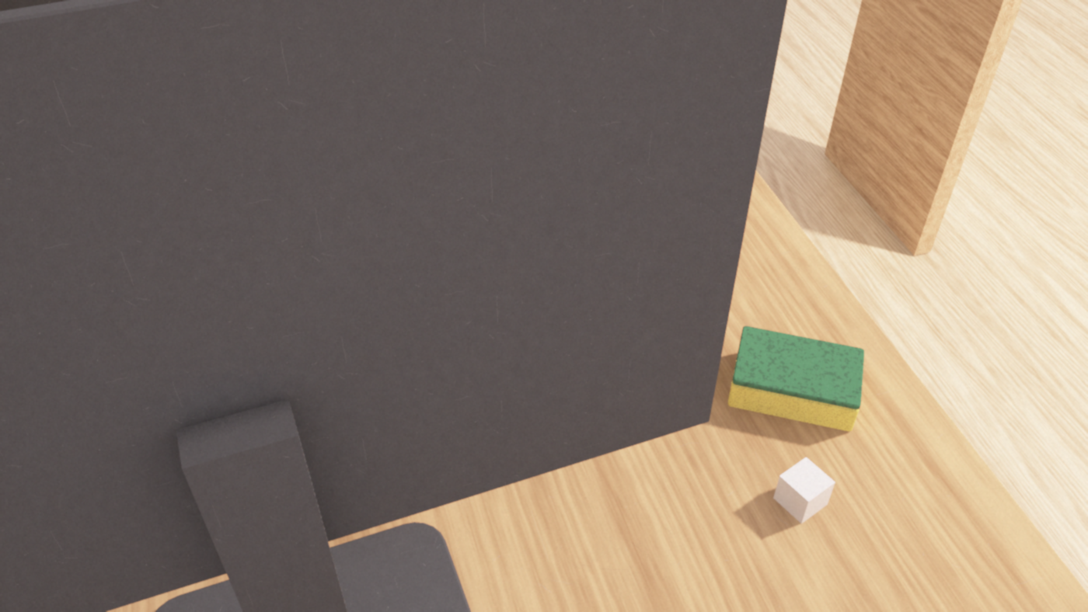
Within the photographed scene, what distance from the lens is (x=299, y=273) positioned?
0.447 meters

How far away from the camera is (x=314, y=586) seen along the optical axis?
56.8 cm

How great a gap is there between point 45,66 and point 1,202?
6.1 cm

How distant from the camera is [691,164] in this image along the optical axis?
19.35 inches

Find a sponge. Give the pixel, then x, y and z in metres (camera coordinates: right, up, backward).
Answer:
(798, 378), at (0.215, -0.061, -0.831)

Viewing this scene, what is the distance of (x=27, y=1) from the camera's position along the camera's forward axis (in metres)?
1.054

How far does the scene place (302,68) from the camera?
38.1 centimetres

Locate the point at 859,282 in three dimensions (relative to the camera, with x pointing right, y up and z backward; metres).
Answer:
(0.650, 0.049, -2.031)

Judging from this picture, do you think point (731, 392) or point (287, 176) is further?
point (731, 392)

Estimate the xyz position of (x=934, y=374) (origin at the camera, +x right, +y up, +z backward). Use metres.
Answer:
(0.733, -0.129, -1.849)

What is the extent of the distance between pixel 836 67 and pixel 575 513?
216.5 centimetres

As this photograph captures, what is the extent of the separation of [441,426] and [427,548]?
0.221m

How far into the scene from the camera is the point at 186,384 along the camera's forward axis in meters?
0.466

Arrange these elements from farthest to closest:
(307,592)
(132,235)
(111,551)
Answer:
(307,592)
(111,551)
(132,235)

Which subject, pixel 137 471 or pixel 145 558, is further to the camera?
pixel 145 558

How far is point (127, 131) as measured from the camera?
1.220 ft

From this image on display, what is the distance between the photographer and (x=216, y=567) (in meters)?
0.566

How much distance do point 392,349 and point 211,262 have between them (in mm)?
109
